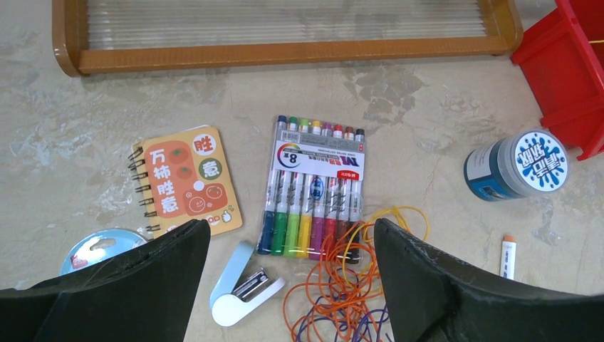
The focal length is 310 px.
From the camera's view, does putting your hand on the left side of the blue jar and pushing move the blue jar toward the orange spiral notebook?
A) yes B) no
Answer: B
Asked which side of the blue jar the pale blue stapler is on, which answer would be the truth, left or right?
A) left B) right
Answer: A
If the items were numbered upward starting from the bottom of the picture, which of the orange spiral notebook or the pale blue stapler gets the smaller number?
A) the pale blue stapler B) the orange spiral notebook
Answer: A
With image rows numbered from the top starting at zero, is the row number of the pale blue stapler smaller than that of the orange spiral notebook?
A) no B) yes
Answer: A
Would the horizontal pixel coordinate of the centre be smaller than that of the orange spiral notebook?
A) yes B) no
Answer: B
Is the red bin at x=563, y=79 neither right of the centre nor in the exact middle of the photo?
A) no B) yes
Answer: A
